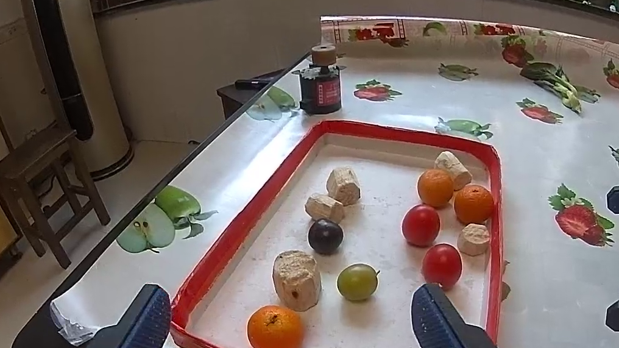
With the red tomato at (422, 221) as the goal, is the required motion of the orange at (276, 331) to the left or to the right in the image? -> right
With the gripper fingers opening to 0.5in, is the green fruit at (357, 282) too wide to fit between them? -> Yep
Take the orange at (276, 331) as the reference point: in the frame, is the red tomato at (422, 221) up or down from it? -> up
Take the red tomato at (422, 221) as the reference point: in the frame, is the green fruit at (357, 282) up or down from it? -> down
